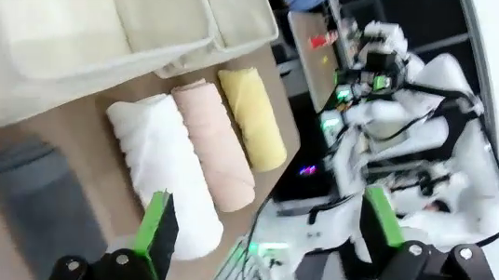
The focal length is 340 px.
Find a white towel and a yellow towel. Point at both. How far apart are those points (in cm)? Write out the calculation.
White towel: pixel (162, 159), depth ≈ 37.1 cm
Yellow towel: pixel (242, 85), depth ≈ 64.6 cm
Gap in the image plane ≈ 12.4 cm
Depth gap = 64.6 - 37.1 = 27.5 cm
Straight-line distance = √(gap in the image plane² + depth gap²) = √(12.4² + 27.5²) = 30.2 cm
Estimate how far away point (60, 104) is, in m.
0.32
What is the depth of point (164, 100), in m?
0.38
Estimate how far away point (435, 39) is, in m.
4.05
